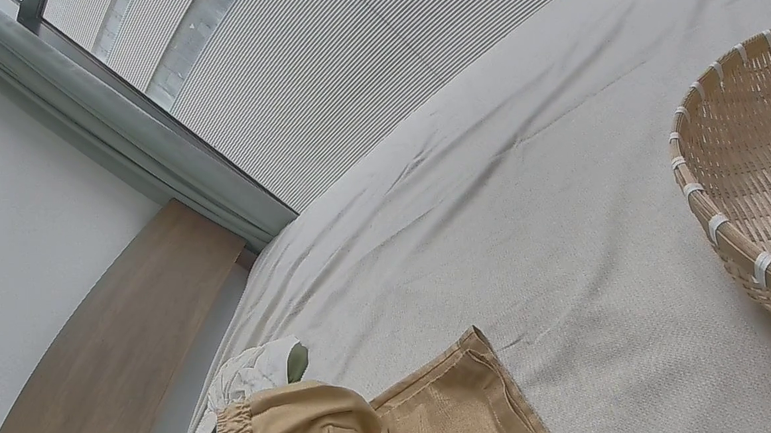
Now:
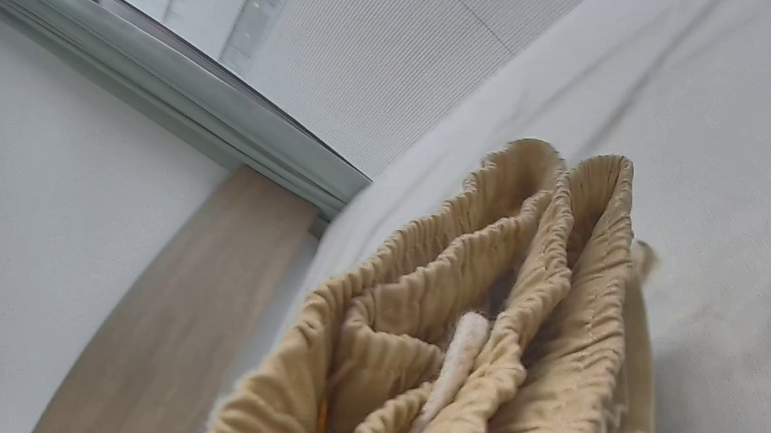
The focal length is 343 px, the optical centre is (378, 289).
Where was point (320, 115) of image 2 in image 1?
[247, 151]
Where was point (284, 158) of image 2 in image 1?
[213, 193]
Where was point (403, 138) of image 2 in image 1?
[325, 174]
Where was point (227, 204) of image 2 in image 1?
[159, 238]
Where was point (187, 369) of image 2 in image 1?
[125, 401]
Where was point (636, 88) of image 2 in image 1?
[505, 147]
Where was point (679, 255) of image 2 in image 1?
[508, 296]
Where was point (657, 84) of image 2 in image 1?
[522, 144]
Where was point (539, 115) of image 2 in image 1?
[433, 165]
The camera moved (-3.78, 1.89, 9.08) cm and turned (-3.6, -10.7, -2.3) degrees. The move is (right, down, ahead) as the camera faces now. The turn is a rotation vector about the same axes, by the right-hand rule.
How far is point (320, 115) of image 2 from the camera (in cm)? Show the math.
Match in image 1: (247, 151)
Lens distortion: too large to triangulate
Depth by eye ≈ 125.8 cm
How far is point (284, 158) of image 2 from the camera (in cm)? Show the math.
Match in image 1: (213, 193)
Lens distortion: too large to triangulate
Depth by eye ≈ 127.7 cm
